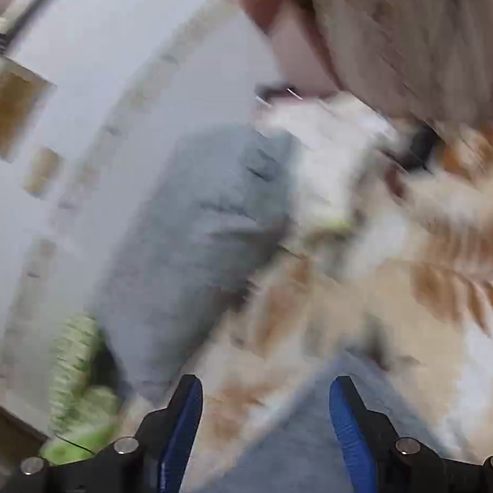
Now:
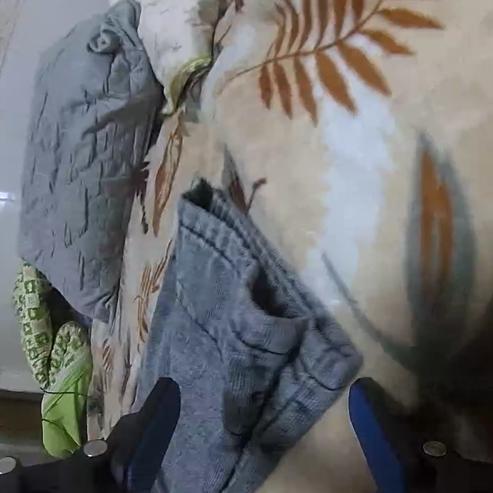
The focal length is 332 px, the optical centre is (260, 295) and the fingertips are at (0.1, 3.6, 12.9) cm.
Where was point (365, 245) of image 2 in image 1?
[480, 418]
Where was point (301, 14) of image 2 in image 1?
[453, 236]
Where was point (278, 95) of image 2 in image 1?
[430, 298]
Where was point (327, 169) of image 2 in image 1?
[462, 366]
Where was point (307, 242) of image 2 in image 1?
[443, 409]
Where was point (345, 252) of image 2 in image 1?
[466, 420]
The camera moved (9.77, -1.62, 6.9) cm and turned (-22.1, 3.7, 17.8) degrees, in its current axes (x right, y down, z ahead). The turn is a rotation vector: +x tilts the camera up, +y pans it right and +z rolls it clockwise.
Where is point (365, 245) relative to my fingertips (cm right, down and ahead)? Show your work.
In image 1: (480, 418)
Lens distortion: too large to triangulate
Depth by eye: about 11.8 cm
Right of the camera: about 3.9 cm
Down from the camera: about -1.9 cm
Offset = (right, down, depth) - fingertips = (3.9, -1.9, 11.8) - (0.1, 3.6, 12.9) = (3.8, -5.5, -1.1) cm
Would the fingertips close on that exact spot? no
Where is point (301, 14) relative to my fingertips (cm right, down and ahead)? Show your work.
In image 1: (453, 236)
Lens distortion: too large to triangulate
Depth by eye: about 14.9 cm
Right of the camera: about 2.5 cm
Down from the camera: about -17.5 cm
Offset = (right, down, depth) - fingertips = (2.5, -17.5, 14.9) - (0.1, 3.6, 12.9) = (2.4, -21.1, 2.0) cm
Would the fingertips close on that exact spot? no
